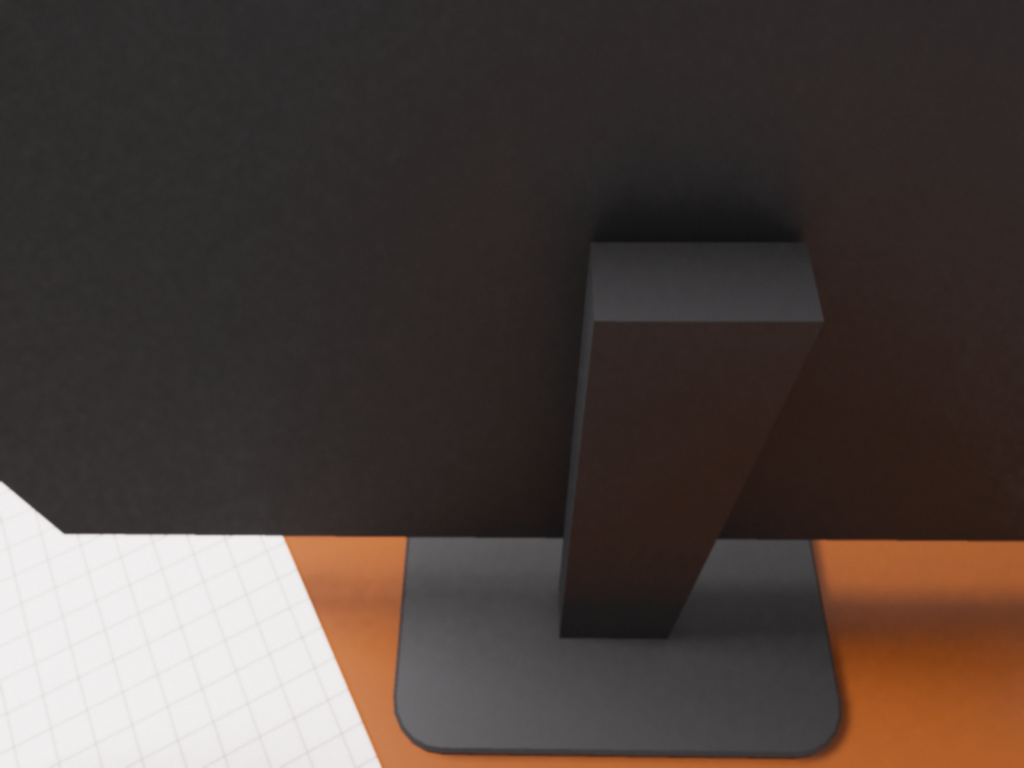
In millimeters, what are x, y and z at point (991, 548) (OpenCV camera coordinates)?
(262, 90, 465)

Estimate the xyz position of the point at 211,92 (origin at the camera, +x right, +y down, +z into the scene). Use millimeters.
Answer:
(-64, -62, 182)

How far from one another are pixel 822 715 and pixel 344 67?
0.374m

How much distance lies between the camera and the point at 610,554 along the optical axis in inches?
13.13

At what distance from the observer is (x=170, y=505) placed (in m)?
0.364

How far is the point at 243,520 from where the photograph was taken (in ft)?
1.237

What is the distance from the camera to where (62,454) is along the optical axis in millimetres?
326

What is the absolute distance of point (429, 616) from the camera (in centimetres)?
44.0

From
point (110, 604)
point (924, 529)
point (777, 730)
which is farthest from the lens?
point (110, 604)

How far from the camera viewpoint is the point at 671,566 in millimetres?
344

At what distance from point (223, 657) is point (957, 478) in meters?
1.075

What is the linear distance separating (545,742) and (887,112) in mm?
327

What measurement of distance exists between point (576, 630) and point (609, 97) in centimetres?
30.2

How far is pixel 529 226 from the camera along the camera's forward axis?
0.706 ft

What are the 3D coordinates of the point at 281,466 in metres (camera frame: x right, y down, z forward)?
(-0.090, 0.032, 0.332)

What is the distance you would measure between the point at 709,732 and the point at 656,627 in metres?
0.054

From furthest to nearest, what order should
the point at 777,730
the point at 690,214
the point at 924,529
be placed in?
the point at 777,730, the point at 924,529, the point at 690,214

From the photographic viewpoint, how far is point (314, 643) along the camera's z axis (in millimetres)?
1183

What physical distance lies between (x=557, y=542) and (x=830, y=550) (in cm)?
15.0

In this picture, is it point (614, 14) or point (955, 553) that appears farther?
point (955, 553)

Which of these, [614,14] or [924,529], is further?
[924,529]

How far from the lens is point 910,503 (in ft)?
1.156
